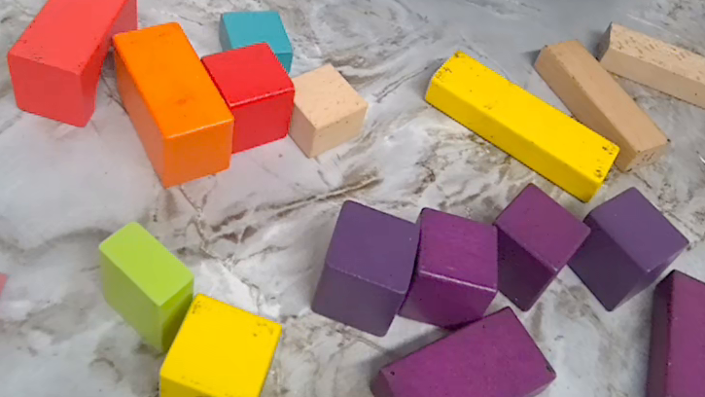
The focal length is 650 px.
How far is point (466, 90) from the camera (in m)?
0.313
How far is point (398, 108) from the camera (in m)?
0.319
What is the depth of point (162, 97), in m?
0.253
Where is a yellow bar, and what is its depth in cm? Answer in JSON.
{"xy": [492, 107], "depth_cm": 30.9}
